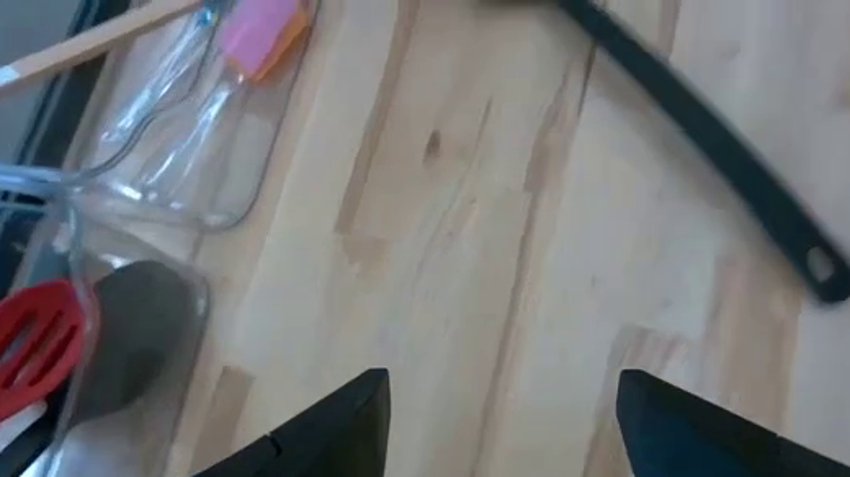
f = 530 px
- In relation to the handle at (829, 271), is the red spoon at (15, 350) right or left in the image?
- Left.
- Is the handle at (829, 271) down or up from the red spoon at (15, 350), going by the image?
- Up.
